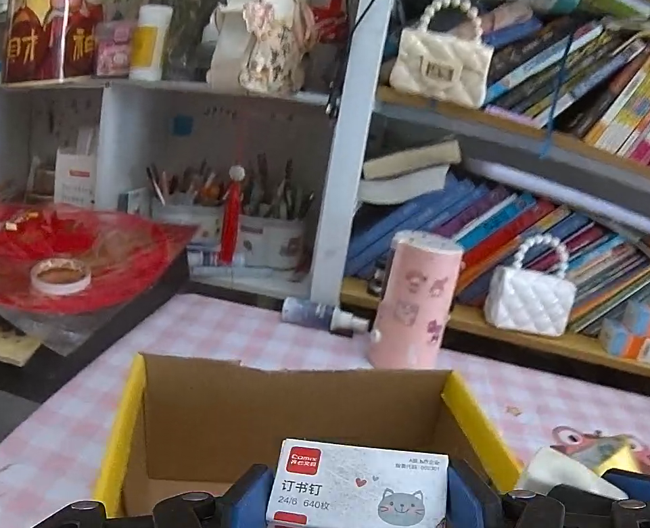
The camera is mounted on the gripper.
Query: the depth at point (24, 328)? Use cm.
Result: Somewhere near 47.3cm.
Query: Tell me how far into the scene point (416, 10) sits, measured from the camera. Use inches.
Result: About 24.8in from the camera.
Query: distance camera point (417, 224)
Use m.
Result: 0.739m, roughly.
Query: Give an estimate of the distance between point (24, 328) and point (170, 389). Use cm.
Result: Just about 25.6cm.
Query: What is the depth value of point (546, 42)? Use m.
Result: Somewhere near 0.615m.
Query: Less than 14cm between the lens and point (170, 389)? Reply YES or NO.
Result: NO
